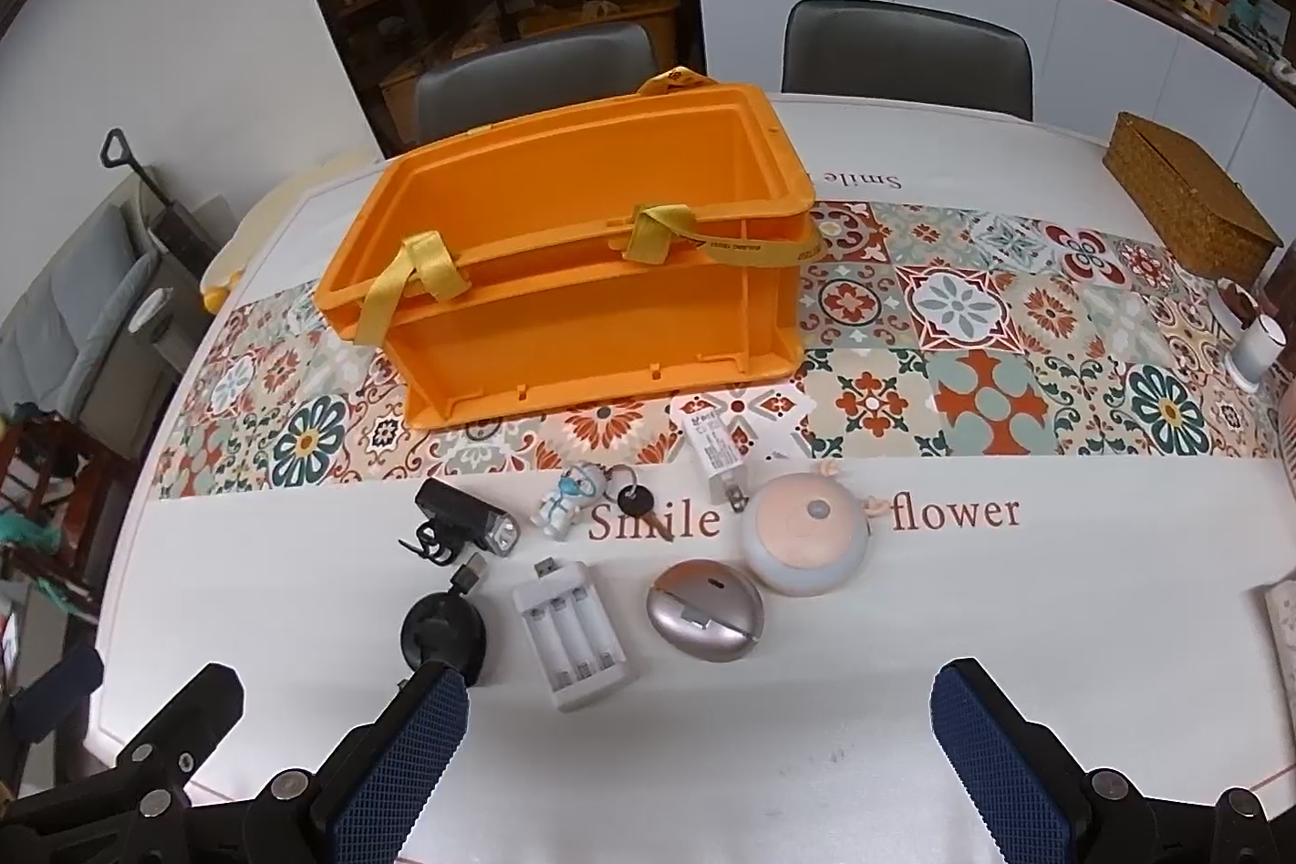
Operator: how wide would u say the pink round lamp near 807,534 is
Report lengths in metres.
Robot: 0.070 metres
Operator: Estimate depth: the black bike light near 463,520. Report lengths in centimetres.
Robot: 32.0 centimetres
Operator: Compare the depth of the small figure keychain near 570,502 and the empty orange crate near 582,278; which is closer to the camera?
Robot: the empty orange crate
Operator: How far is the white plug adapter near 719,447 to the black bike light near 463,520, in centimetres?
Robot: 15.9 centimetres
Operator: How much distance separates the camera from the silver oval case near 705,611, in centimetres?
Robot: 28.5 centimetres
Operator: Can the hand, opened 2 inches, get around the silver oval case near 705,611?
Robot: no
